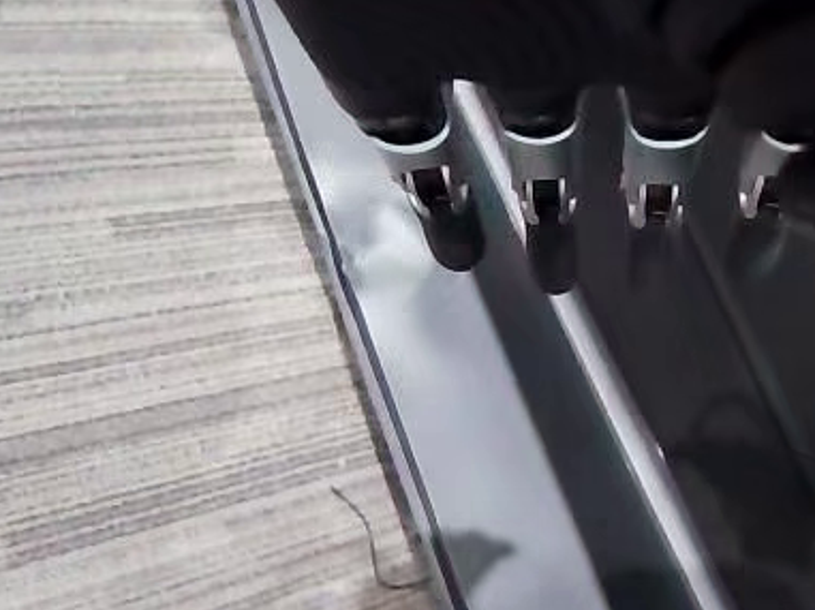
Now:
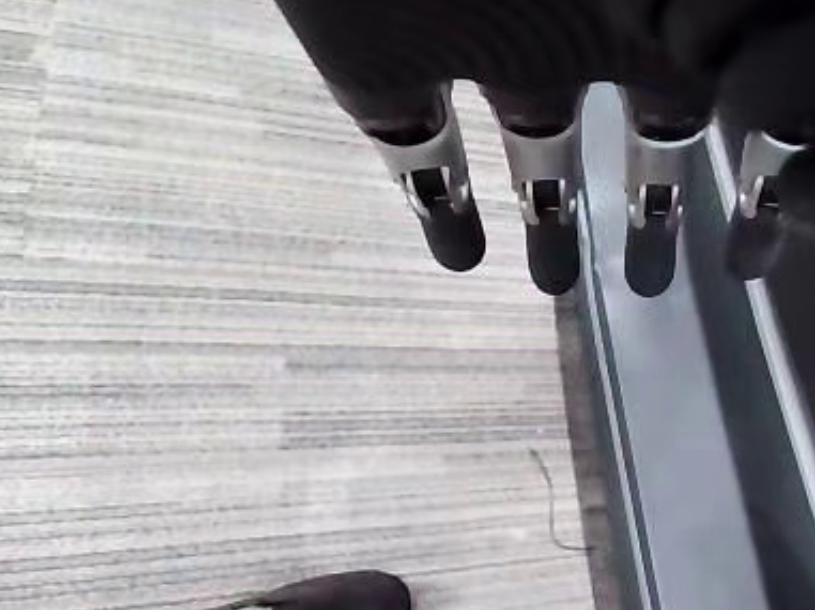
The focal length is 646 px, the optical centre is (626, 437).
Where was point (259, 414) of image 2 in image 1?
out of view
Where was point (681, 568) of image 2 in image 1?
[499, 598]
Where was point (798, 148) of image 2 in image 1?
on the gripper
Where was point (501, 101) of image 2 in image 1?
on the gripper
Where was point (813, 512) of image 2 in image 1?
[643, 494]
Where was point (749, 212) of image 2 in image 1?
on the gripper
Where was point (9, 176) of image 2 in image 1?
out of view
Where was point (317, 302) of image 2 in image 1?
[22, 380]
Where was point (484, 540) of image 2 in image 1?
[295, 605]
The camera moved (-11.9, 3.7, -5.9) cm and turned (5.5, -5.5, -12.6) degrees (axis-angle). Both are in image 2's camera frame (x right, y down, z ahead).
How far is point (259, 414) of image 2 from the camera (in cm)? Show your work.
Match in image 1: out of view, so can't triangulate
Estimated depth ≈ 57.6 cm
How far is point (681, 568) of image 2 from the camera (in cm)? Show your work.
Match in image 1: (499, 598)
Lens distortion: small
Corrected for the turn = (499, 598) rotated by (-5.5, 5.5, 12.6) degrees = (520, 636)
Disparity in x = 520 - 681 = -161 px
Pixels from centre = 520 - 626 = -106 px
Depth = (focal length · move right - pixels from centre · move ahead) / disparity = (646 · (-11.9) - (-106) · (-5.9)) / (-161) = (-7687.4 - 625.4) / (-161) = -8312.8 / (-161) = 51.6 cm
